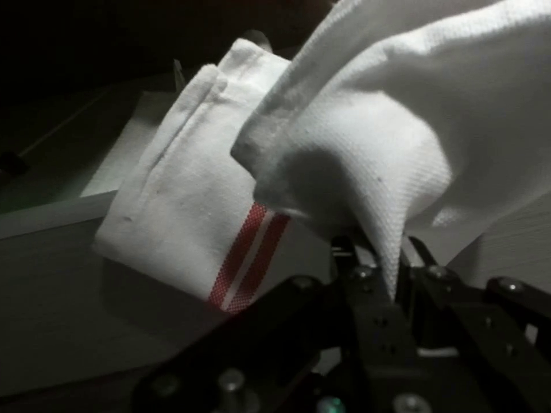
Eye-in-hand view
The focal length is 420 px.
Q1. Can you tell if the white towel at column 387, row 149 is closer to the camera than point column 452, row 199? Yes or no?
A1. Yes

Q2. which is nearer, point column 130, row 385 or point column 298, row 109
A2. Point column 298, row 109

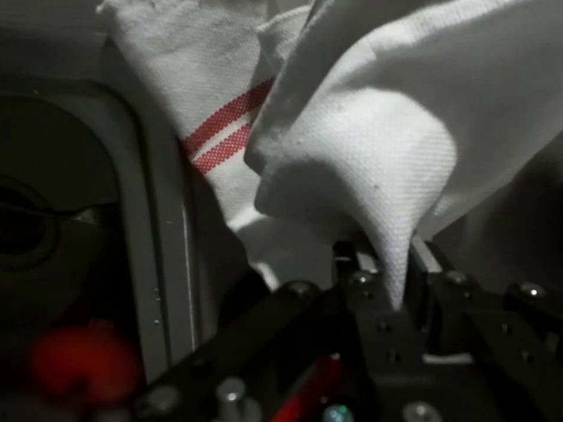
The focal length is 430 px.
Q3. Can you tell if the sink at column 132, row 152 is closer to the camera than the towel at column 390, row 146? Yes or no?
A3. No

Q4. which is nearer, point column 511, row 211 or point column 223, row 135
A4. Point column 223, row 135

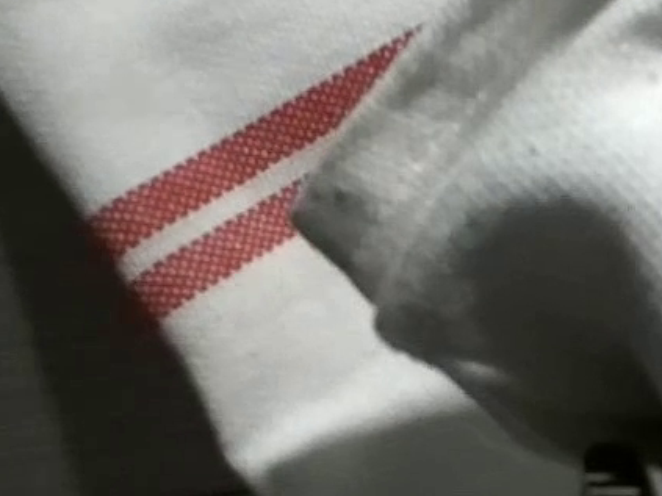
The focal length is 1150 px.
Q5. Can you tell if point column 121, row 329 is closer to the camera than point column 658, row 443? Yes or no?
A5. No

Q6. which is nearer, point column 628, row 380 or point column 271, row 149
A6. Point column 628, row 380

